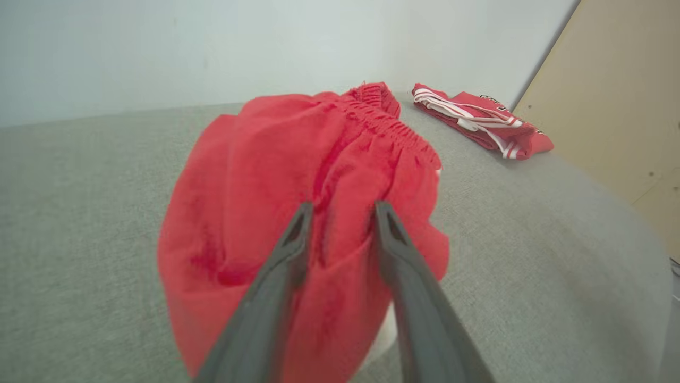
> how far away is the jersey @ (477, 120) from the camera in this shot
33.3 cm or so.
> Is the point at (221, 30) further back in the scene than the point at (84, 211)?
Yes.
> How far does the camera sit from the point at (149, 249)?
Its depth is about 14.5 cm.
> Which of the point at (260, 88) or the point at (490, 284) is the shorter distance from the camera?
It looks like the point at (490, 284) is nearer.
